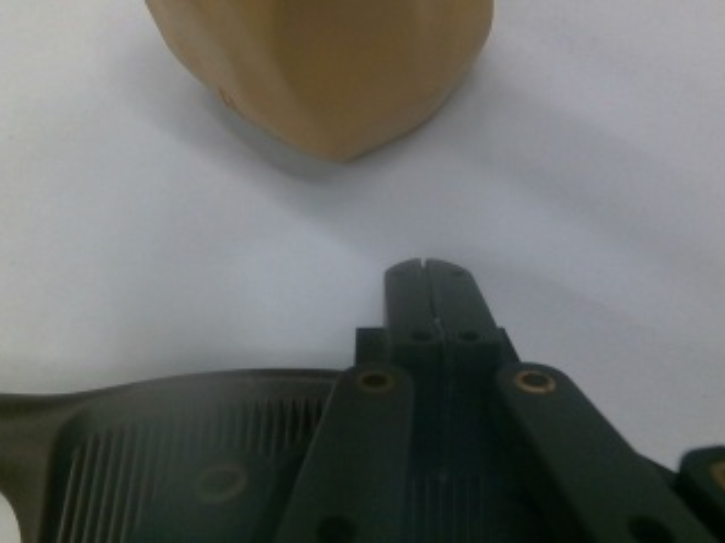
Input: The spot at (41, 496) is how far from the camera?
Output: 0.082 meters
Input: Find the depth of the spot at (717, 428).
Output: 0.095 meters
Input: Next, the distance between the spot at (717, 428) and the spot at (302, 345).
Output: 0.088 meters
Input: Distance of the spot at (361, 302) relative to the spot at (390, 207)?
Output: 0.025 meters
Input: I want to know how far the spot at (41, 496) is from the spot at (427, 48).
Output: 0.108 meters
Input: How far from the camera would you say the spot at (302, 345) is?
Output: 0.114 meters
